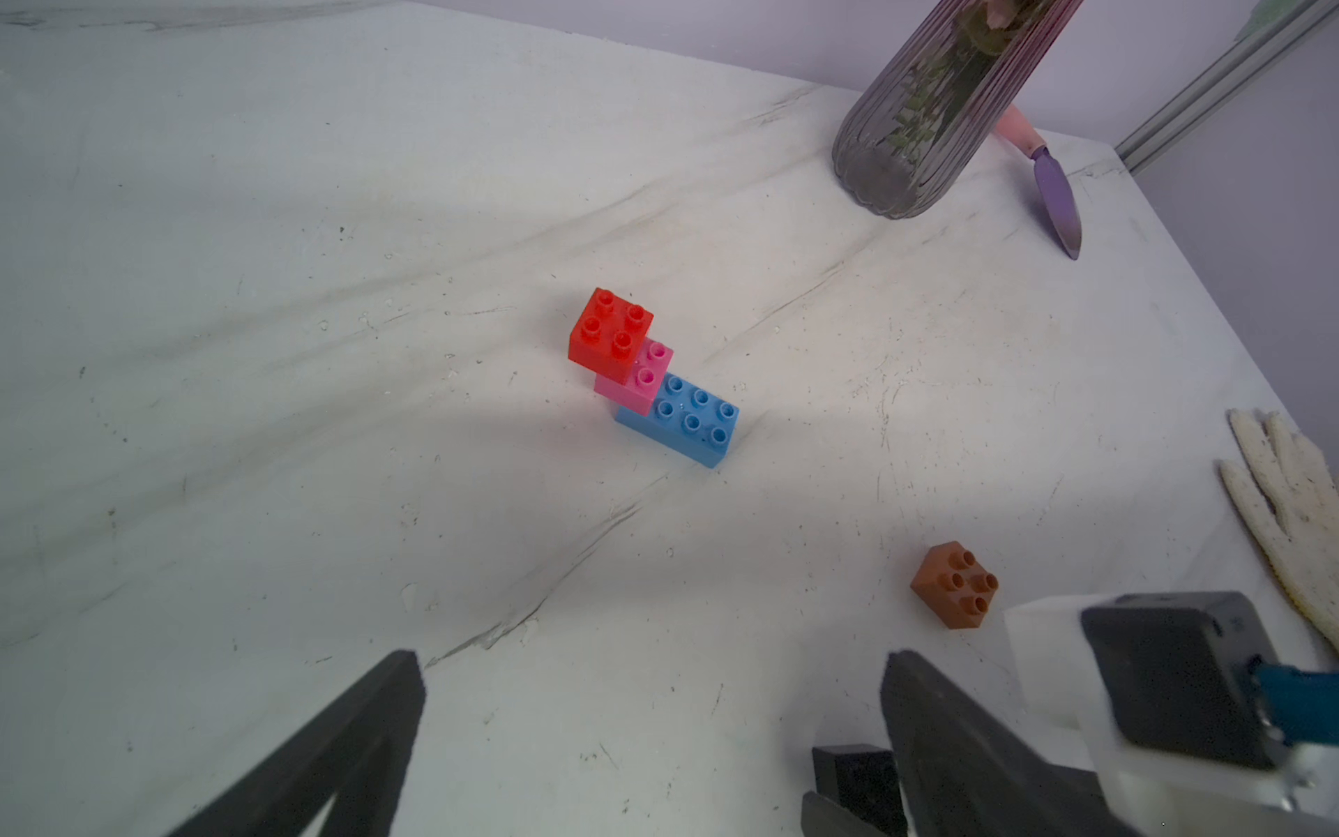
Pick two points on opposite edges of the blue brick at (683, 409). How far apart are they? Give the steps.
Actual span ≈ 3.5 cm
Edge pixels: (666, 445), (695, 386)
Apparent span = √((695 - 666)² + (445 - 386)²) = 66 px
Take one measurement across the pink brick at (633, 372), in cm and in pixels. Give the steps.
Actual span ≈ 3.5 cm
Edge pixels: (618, 403), (650, 340)
Apparent span = √((650 - 618)² + (403 - 340)²) = 71 px
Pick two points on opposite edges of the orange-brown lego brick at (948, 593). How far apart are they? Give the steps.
Actual span ≈ 3.7 cm
Edge pixels: (932, 609), (978, 564)
Apparent span = √((978 - 932)² + (609 - 564)²) = 64 px
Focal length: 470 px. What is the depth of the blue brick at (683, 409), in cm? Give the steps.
Depth = focal length × actual span / apparent span = 470 × 3.5 / 66 = 24.9 cm
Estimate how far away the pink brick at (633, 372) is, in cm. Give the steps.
Depth = focal length × actual span / apparent span = 470 × 3.5 / 71 = 23.2 cm
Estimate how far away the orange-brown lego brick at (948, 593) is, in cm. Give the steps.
Depth = focal length × actual span / apparent span = 470 × 3.7 / 64 = 27.2 cm
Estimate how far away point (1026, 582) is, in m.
0.296
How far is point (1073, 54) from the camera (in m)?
0.496
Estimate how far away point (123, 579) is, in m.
0.189
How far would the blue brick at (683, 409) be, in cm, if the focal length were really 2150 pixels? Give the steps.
Depth = focal length × actual span / apparent span = 2150 × 3.5 / 66 = 114.0 cm
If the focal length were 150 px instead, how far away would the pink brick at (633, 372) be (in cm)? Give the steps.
Depth = focal length × actual span / apparent span = 150 × 3.5 / 71 = 7.4 cm
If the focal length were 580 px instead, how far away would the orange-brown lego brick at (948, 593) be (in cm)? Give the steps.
Depth = focal length × actual span / apparent span = 580 × 3.7 / 64 = 33.5 cm
